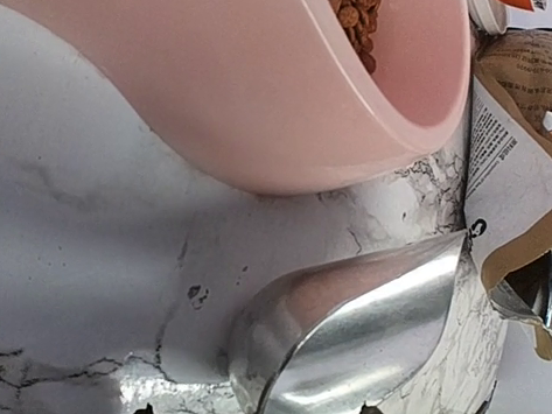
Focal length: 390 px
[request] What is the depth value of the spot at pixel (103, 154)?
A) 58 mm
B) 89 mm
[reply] B
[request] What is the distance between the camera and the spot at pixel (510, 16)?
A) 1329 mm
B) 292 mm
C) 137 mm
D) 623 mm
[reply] D
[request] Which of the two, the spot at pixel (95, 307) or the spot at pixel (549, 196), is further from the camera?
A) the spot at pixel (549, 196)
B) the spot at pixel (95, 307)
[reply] A
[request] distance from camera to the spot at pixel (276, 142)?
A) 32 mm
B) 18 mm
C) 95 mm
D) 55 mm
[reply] C
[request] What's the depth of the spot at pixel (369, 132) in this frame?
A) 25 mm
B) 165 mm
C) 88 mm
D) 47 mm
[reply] C
